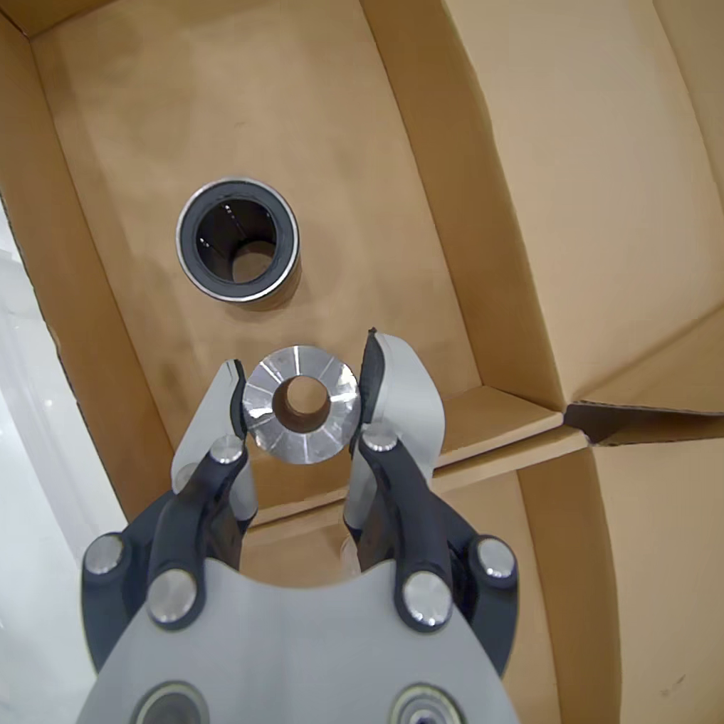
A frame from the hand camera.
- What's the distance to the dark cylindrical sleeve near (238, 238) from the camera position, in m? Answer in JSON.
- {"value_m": 0.185}
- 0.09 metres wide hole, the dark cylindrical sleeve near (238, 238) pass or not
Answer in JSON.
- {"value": true}
